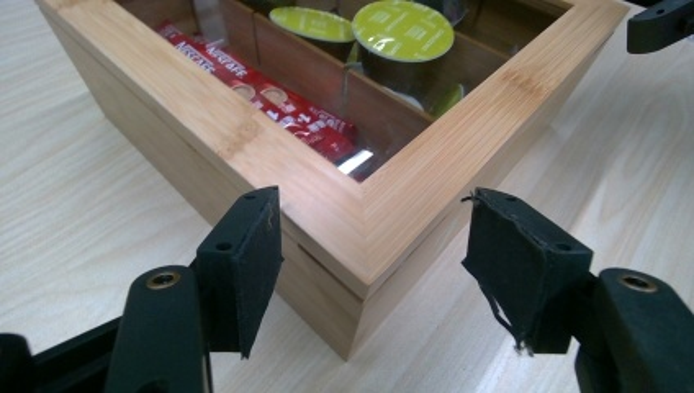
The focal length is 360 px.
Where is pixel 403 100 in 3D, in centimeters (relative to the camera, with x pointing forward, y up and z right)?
(15.6, 4.2, 2.5)

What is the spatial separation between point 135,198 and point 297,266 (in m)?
0.134

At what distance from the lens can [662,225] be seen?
217 mm

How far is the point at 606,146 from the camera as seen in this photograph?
0.257 m

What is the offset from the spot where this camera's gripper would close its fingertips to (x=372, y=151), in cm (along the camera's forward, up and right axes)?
(7.1, 2.9, 0.3)

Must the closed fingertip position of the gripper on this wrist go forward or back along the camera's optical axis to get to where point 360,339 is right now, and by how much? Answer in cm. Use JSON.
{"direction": "forward", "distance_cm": 3.6}

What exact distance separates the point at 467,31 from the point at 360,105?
5.32 inches

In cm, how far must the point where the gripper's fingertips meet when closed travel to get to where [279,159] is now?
3.7

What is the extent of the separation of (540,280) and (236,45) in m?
0.216

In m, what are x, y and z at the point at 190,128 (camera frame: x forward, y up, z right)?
(0.121, 0.023, -0.053)

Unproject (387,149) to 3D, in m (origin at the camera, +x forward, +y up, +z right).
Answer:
(0.177, 0.023, 0.021)

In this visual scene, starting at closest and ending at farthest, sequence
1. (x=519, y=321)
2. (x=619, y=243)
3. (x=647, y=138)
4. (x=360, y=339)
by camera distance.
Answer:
(x=519, y=321) < (x=360, y=339) < (x=619, y=243) < (x=647, y=138)

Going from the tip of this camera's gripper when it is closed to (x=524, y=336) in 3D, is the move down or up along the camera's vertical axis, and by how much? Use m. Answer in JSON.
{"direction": "down", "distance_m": 0.023}

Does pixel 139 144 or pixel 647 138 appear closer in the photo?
pixel 139 144

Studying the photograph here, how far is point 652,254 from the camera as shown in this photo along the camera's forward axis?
20.4 cm

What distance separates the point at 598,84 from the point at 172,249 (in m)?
0.354

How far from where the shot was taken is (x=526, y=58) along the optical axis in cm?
15.9

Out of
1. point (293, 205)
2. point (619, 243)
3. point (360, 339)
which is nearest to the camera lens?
point (293, 205)

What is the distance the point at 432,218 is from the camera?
0.346 ft

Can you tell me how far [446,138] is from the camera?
0.125 metres

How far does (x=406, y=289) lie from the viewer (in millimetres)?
167

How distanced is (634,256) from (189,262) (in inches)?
9.78

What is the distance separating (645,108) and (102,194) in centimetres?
40.1

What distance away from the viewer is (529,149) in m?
0.247

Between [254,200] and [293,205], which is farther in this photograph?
[293,205]

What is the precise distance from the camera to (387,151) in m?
0.178

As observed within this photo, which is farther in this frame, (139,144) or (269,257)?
(139,144)
